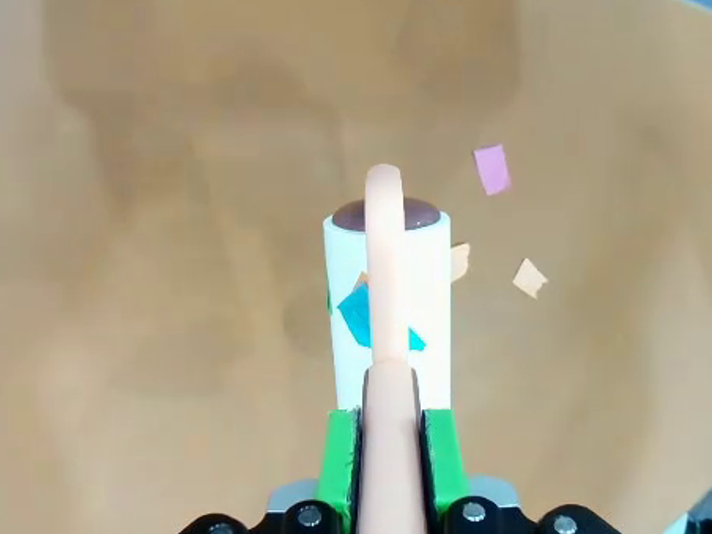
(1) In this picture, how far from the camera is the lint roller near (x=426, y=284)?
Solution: around 18.5cm
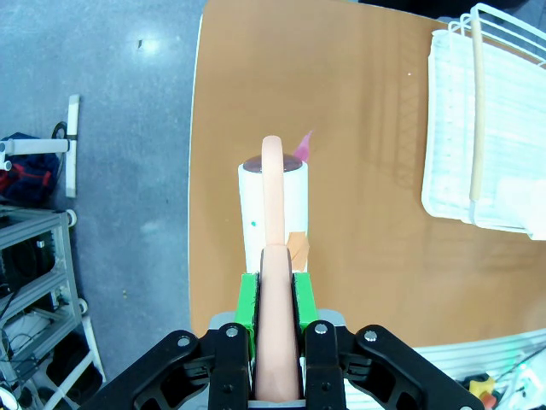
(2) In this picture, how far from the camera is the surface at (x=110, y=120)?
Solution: around 121.5cm
